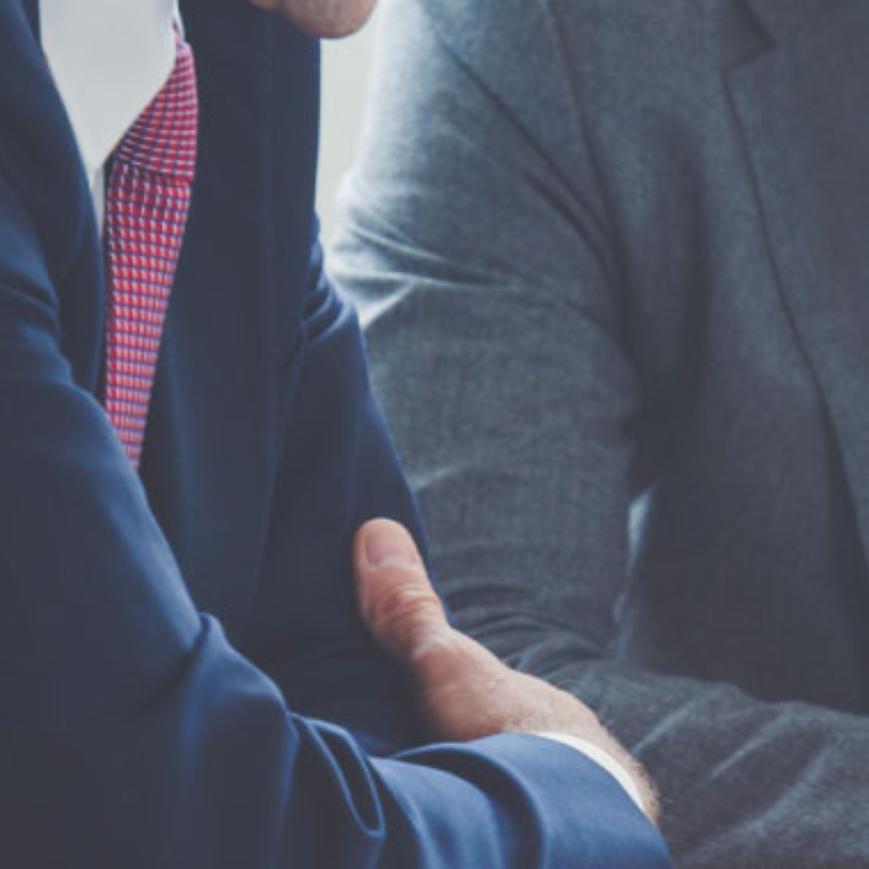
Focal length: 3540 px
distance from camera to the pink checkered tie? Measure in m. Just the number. 1.92
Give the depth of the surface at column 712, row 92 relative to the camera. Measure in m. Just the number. 2.57
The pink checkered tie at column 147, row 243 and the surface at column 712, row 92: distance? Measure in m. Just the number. 0.73
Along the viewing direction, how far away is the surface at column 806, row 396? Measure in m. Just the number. 2.56
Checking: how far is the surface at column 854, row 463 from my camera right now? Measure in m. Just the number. 2.55
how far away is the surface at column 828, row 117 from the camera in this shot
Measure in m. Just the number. 2.59
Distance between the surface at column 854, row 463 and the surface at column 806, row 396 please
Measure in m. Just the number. 0.06
